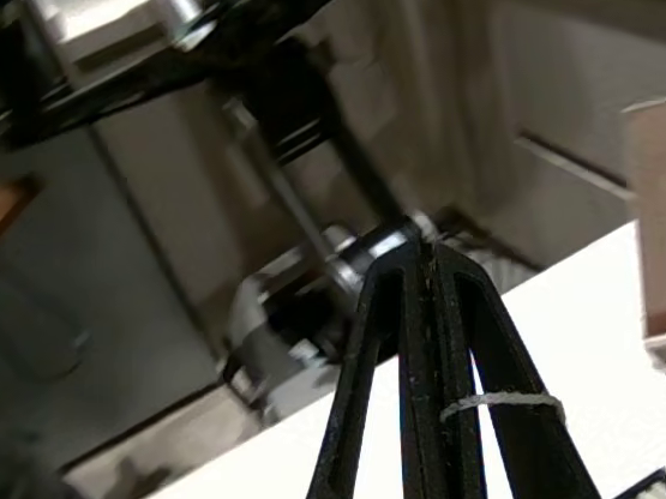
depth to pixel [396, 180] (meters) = 1.86
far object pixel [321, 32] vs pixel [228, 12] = pixel [321, 32]
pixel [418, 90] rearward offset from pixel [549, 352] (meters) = 1.29
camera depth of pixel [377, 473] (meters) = 0.41
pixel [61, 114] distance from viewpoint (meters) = 1.20
